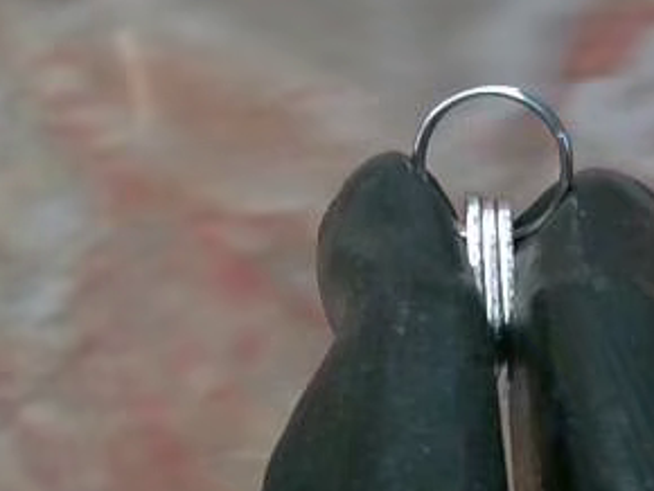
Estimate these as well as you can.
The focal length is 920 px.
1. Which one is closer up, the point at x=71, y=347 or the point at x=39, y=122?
point at x=39, y=122
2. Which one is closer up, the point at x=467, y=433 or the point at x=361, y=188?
point at x=467, y=433
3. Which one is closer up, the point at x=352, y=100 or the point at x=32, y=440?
point at x=352, y=100
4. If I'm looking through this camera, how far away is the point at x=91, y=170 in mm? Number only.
506
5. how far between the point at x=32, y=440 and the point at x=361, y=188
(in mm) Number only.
641
